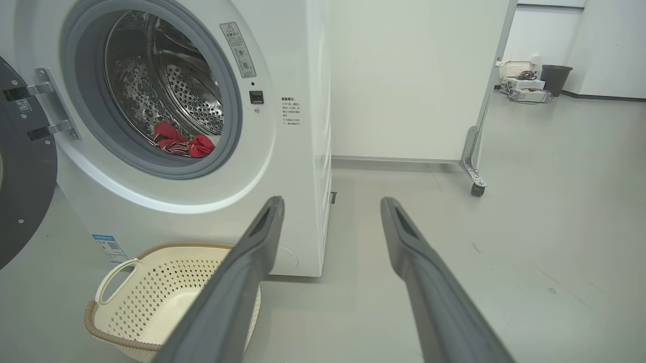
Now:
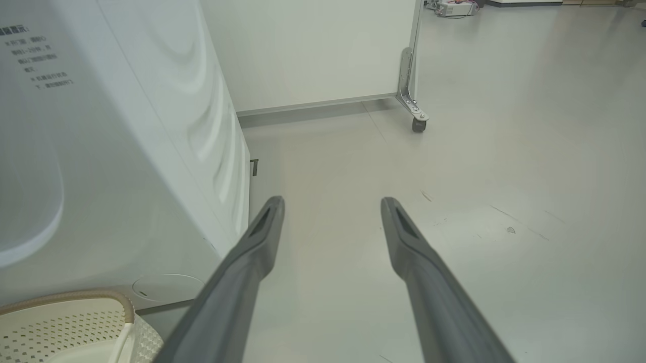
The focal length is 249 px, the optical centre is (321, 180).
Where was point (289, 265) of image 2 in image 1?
[354, 272]
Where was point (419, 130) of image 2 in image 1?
[477, 194]
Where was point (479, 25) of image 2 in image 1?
[552, 112]
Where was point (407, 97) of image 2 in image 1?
[469, 165]
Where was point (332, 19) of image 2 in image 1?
[415, 99]
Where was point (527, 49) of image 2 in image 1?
[598, 140]
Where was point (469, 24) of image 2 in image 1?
[541, 111]
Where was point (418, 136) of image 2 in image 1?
[476, 199]
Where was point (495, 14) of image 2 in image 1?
[570, 104]
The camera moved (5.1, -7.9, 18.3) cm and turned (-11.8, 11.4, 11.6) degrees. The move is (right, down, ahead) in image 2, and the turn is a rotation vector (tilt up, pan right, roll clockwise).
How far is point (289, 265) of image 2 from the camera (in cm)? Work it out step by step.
In image 1: (354, 272)
Lens distortion: small
Corrected for the turn = (354, 272) rotated by (11.8, -11.4, -11.6) degrees = (316, 214)
Disparity in y = 214 - 265 = -51 px
Pixels from centre = 214 - 180 = 34 px
Depth = (focal length * move down - pixels from centre * move ahead) / disparity = (249 * (-7.9) - 34 * 18.3) / (-51) = (-1967.1 - 622.2) / (-51) = -2589.3 / (-51) = 50.8 cm
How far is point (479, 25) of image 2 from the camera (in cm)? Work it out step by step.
In image 1: (552, 112)
Lens distortion: too large to triangulate
Depth by eye ~ 179.1 cm
